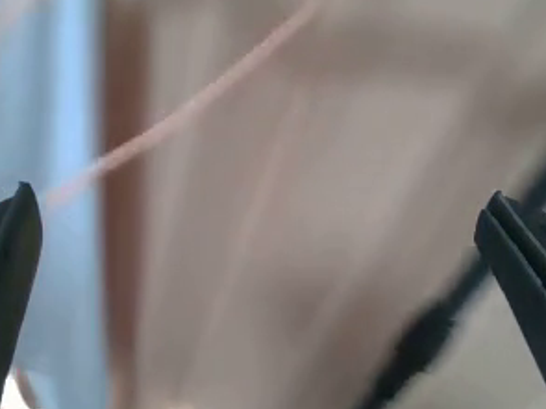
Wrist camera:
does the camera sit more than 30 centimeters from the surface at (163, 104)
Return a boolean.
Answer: True
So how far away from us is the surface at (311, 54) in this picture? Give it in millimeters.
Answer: Its depth is about 533 millimeters.
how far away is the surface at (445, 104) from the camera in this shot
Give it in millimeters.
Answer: 576 millimeters, roughly.
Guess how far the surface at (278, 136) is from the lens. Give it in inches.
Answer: It's roughly 23.4 inches from the lens.
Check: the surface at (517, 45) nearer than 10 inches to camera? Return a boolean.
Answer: False
